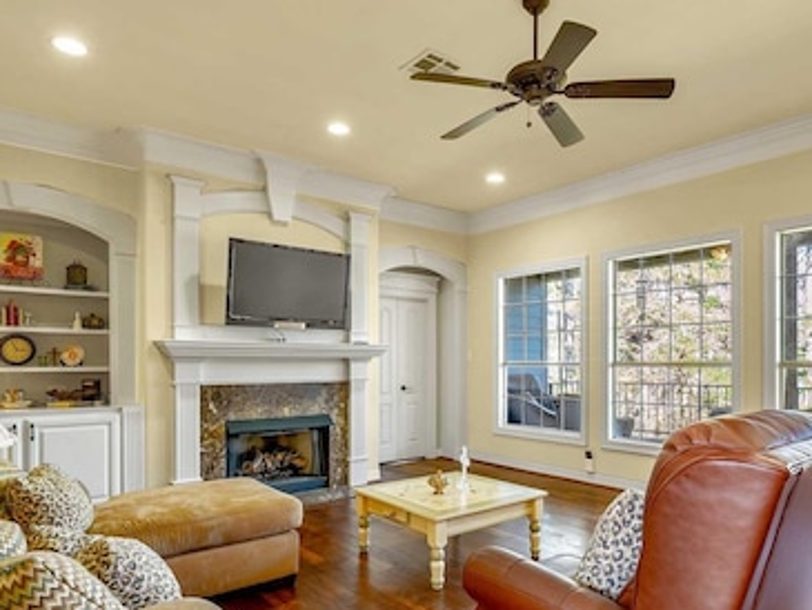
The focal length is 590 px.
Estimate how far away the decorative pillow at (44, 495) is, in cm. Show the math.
Endpoints: (6, 503), (93, 503)
Actual size: about 32.6 cm
Size in pixels = 93 - 6 = 87 px
Distance = focal length * actual size / size in pixels = 590 * 32.6 / 87 = 221.1 cm
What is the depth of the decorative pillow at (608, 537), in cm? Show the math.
Endpoints: (639, 488), (597, 593)
Actual size: about 27.3 cm
Size in pixels = sqrt((639 - 597)^2 + (593 - 488)^2) = 113 px
Distance = focal length * actual size / size in pixels = 590 * 27.3 / 113 = 142.5 cm
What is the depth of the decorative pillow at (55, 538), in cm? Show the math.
Endpoints: (20, 526), (89, 537)
Actual size: about 22.9 cm
Size in pixels = sqrt((89 - 20)^2 + (537 - 526)^2) = 70 px
Distance = focal length * actual size / size in pixels = 590 * 22.9 / 70 = 193.0 cm
